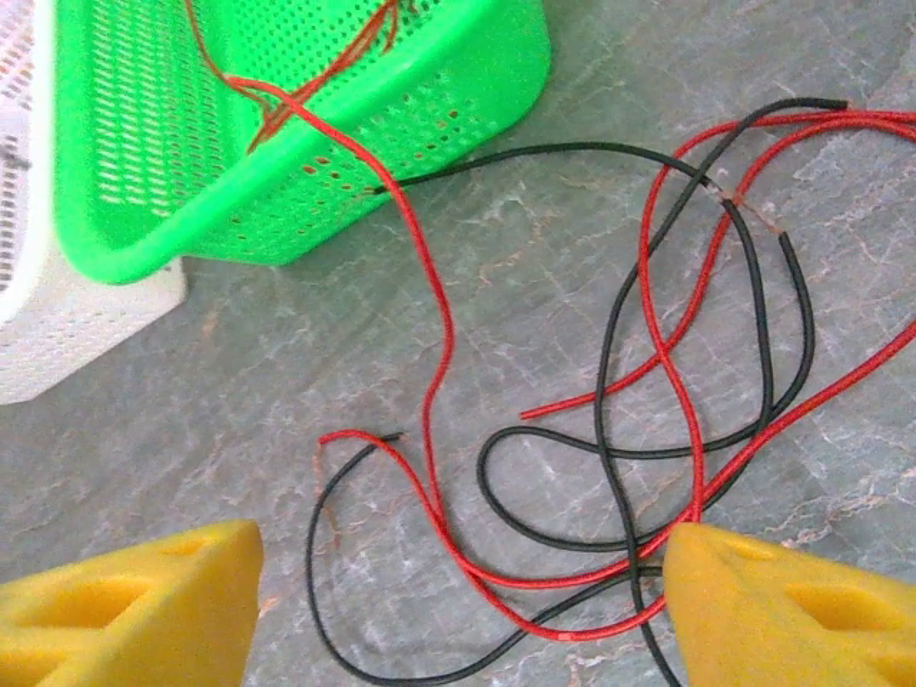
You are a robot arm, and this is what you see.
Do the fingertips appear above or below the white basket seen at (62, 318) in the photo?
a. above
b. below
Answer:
b. below
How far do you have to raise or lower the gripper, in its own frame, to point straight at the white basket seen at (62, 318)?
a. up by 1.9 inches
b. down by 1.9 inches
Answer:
b. down by 1.9 inches
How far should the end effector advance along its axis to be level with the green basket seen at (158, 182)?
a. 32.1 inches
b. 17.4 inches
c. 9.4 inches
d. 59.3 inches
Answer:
c. 9.4 inches
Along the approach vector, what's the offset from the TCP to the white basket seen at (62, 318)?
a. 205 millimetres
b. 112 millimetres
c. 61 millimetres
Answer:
a. 205 millimetres
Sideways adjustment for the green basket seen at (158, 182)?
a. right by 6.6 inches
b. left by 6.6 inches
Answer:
b. left by 6.6 inches
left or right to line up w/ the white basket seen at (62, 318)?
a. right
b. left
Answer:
b. left
